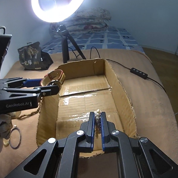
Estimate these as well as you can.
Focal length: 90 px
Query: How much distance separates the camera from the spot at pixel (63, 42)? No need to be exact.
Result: roughly 0.32 meters
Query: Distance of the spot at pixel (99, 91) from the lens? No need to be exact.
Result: roughly 0.26 meters
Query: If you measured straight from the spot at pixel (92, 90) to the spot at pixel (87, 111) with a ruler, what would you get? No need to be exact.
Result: roughly 0.07 meters
